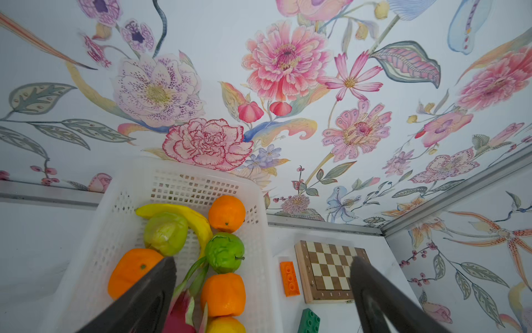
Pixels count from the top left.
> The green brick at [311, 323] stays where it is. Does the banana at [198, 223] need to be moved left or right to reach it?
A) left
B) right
B
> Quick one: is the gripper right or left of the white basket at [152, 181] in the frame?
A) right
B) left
A
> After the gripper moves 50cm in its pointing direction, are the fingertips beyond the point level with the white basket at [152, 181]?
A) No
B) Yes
B
